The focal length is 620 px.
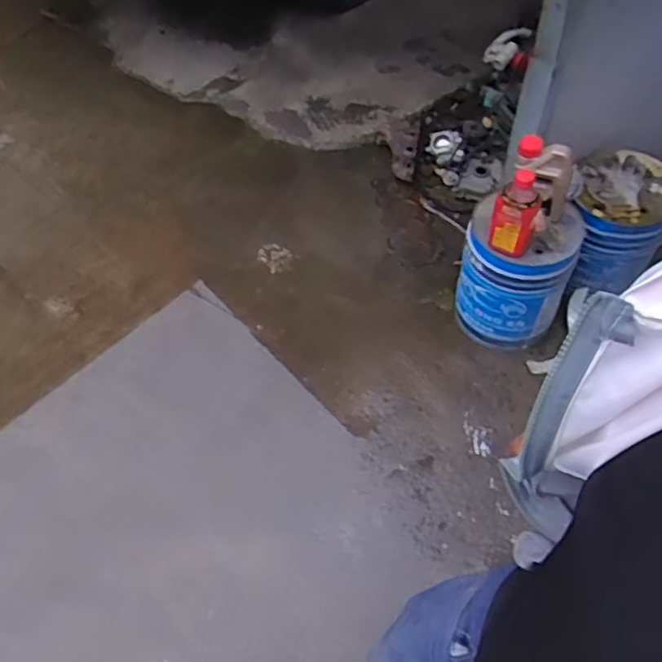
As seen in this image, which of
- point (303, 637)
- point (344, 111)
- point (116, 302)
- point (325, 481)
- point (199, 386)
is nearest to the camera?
point (303, 637)

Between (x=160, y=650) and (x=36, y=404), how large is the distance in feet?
2.36

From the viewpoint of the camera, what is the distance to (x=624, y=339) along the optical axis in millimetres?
294

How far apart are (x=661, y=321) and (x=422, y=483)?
1.33m

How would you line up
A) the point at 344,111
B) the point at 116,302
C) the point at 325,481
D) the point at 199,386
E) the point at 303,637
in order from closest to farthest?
the point at 303,637 → the point at 325,481 → the point at 199,386 → the point at 116,302 → the point at 344,111

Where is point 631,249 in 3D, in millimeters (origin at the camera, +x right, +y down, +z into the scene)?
(799, -218, 1652)

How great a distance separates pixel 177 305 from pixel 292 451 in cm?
53.9

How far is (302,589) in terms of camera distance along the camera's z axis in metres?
1.43

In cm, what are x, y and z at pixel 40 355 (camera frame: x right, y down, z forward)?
(-96.8, 8.0, 207.0)

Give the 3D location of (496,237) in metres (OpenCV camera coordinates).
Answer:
(0.395, -0.222, 1.480)

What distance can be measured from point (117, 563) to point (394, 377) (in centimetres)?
84.6

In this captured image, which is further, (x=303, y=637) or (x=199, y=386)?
(x=199, y=386)

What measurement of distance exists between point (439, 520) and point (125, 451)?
32.73 inches

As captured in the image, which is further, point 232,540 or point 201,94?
point 201,94

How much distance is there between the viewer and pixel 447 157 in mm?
2357

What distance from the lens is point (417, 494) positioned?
1533mm

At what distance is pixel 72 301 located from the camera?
6.798ft

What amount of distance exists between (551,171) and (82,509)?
1419mm

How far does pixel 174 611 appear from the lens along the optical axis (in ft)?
4.64

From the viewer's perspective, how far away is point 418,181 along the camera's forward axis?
2323 mm

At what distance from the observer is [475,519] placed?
1478 mm

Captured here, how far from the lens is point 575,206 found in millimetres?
1660

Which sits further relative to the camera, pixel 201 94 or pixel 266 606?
pixel 201 94
